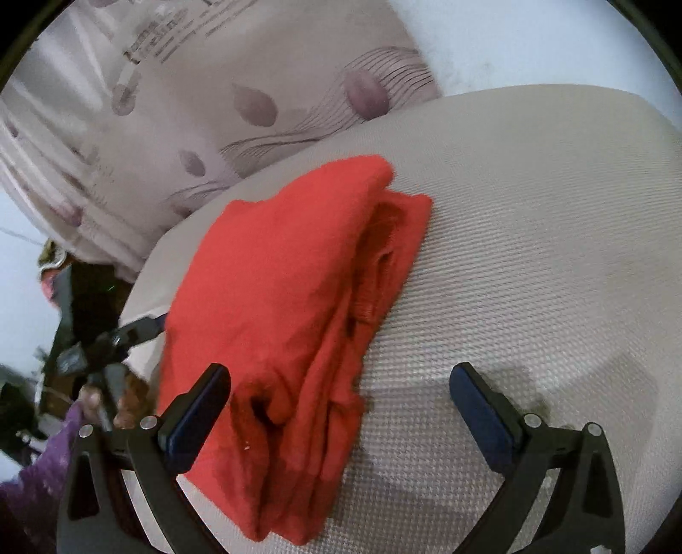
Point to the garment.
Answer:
[290, 277]

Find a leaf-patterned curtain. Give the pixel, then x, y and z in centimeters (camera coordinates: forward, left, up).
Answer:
(213,107), at (27.9, 18.2, 26.3)

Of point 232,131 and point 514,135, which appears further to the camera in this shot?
point 232,131

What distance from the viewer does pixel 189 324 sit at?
18.1 cm

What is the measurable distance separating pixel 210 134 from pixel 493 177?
1.308 feet

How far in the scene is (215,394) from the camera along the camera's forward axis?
0.297 feet

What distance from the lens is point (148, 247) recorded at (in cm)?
70.4

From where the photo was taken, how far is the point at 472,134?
0.189 m

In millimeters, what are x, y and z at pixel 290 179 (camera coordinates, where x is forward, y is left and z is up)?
(315, 64, 143)

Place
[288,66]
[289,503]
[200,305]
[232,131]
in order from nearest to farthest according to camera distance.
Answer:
1. [289,503]
2. [200,305]
3. [288,66]
4. [232,131]

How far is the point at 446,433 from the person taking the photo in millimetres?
101

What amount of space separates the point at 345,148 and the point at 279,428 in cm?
29.4

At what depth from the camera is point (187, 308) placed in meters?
0.191

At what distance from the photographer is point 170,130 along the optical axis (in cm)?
34.9

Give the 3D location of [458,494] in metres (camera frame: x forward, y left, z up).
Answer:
(0.082, -0.053, -0.091)

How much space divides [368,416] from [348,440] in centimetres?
1.7

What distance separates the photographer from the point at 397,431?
0.113m

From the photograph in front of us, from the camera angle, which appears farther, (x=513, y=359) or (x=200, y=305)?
(x=200, y=305)

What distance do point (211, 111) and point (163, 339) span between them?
0.330 metres

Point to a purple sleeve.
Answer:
(39,482)
